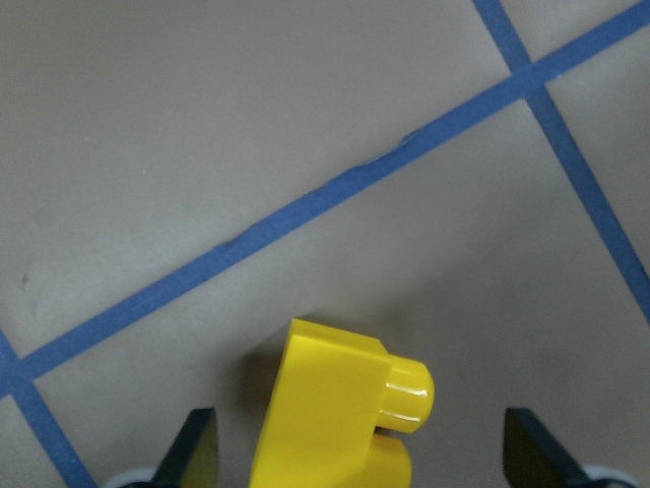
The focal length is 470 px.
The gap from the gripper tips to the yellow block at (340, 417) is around 1.0 centimeters.
